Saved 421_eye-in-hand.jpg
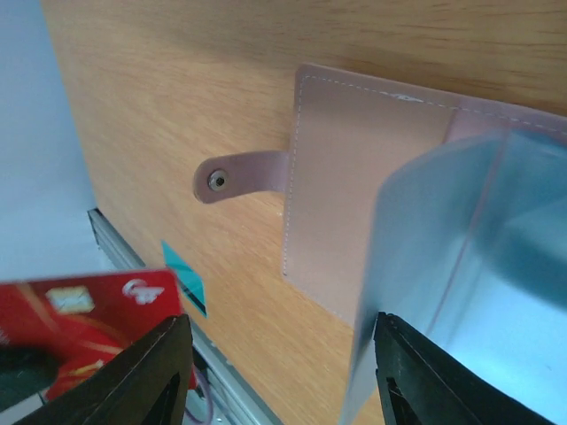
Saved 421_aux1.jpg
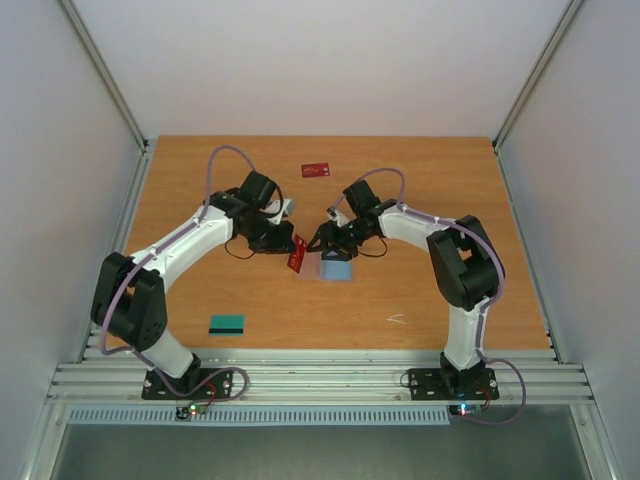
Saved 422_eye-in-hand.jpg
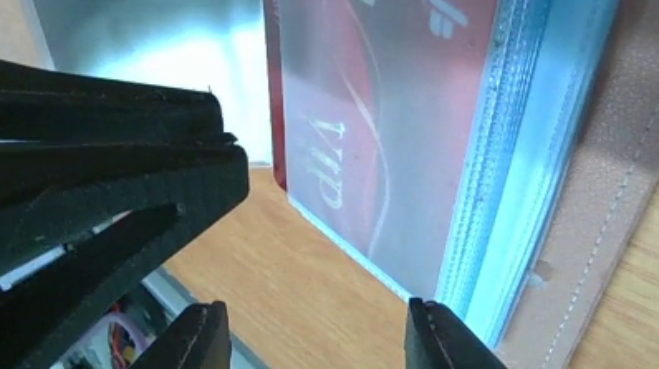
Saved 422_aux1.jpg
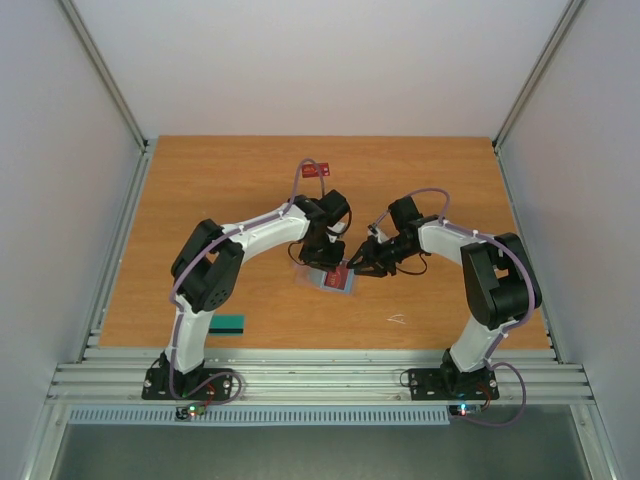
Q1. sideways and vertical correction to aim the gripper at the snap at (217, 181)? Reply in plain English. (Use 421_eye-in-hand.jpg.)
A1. Lining the jaws up with the snap at (217, 181) requires a translation of 1.1 inches left and 0.7 inches up.

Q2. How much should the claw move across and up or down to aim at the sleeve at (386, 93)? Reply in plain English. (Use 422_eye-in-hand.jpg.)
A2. The end effector points straight at the sleeve at (386, 93) after shifting 0.5 inches right and 0.8 inches up.

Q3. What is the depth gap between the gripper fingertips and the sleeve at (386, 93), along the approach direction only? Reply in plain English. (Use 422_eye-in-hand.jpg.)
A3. Looking down the gripper's axis, the fingertips are behind the sleeve at (386, 93) by 1.6 inches.

